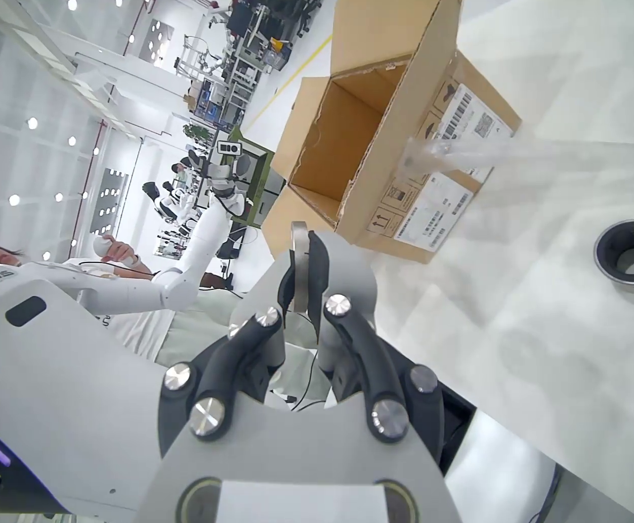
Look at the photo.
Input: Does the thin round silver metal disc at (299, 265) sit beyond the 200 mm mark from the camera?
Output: nope
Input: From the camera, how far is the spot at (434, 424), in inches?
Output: 2.5 in
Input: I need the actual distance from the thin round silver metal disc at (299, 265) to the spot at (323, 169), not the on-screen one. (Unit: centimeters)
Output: 49.2 cm
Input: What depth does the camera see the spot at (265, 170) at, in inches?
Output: 79.3 in
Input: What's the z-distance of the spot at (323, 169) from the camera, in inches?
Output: 22.0 in
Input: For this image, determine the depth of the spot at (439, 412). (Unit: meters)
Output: 0.067 m
